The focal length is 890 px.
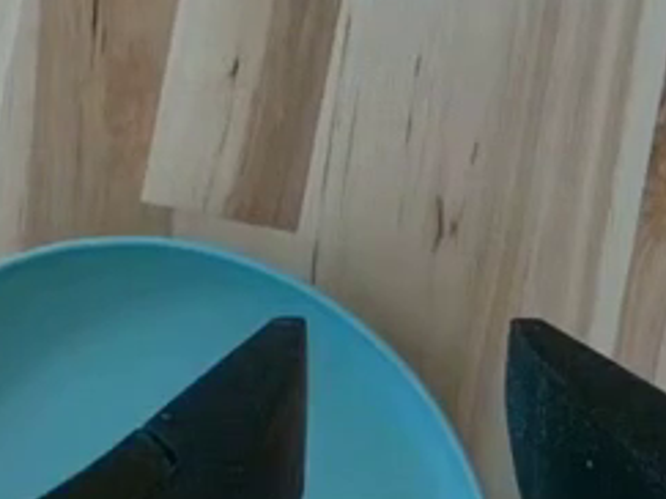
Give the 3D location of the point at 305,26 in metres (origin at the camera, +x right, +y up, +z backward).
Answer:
(-0.007, 0.061, -0.239)

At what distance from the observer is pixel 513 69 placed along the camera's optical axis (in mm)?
235

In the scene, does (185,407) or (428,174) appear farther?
(428,174)

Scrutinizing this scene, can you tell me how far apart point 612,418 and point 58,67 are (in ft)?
0.675

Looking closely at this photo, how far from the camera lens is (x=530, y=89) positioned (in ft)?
0.772

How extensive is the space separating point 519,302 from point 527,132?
0.148 feet

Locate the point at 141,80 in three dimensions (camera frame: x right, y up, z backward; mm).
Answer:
(-53, 47, -243)

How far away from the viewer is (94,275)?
0.232 m

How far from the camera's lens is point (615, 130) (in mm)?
234

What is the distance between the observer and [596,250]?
0.235 metres

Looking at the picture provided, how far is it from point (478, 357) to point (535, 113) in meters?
0.067

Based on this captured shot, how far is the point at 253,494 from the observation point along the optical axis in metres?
0.069

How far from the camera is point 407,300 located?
0.239 metres

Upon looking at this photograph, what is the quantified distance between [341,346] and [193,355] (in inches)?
1.64

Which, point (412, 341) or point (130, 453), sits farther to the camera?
point (412, 341)

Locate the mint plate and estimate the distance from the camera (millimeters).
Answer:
(64, 374), 244 millimeters

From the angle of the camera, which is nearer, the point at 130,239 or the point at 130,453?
the point at 130,453

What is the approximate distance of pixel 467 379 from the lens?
9.39 inches
